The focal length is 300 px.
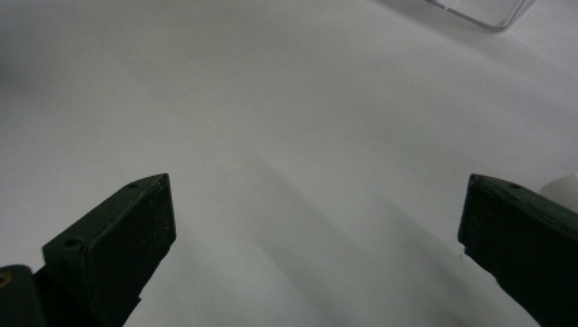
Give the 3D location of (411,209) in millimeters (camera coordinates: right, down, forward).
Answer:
(52, 20, 126)

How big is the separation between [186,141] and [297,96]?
2.51 inches

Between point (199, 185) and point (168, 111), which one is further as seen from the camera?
point (168, 111)

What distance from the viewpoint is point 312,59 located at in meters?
0.17

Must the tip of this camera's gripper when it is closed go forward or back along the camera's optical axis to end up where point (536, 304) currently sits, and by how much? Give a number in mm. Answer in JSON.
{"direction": "back", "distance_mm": 47}

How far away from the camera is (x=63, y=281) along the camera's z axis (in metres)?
0.06

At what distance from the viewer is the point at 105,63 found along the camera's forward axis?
0.623ft

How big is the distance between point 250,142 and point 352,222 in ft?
0.21

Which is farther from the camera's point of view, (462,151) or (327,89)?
(327,89)

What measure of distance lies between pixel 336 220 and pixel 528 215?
0.236ft

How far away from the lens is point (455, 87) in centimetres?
15.0

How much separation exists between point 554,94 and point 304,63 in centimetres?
12.4

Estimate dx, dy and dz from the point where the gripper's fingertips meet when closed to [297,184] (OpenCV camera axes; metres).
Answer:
(-0.004, 0.003, 0.025)

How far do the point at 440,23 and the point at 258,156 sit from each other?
0.431ft

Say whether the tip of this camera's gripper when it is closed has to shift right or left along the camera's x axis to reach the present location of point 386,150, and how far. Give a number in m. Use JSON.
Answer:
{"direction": "right", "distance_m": 0.037}

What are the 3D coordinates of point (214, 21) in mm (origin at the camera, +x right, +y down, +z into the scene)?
(-49, -94, 195)

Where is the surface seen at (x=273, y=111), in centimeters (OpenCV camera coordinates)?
(-0.8, -2.8, 15.7)

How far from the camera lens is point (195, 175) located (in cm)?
14.6

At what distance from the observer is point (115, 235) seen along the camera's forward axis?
63mm

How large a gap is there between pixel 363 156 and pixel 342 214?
0.03 metres

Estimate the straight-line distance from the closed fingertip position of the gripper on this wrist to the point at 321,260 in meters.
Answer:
0.04

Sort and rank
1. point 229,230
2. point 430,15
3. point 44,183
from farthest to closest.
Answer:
point 430,15 → point 44,183 → point 229,230

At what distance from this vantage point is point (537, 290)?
0.07 m

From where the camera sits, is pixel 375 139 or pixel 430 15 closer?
pixel 375 139

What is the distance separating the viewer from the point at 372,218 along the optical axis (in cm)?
12.6

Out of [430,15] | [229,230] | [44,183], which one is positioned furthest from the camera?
[430,15]

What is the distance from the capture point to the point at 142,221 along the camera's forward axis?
7.3 cm
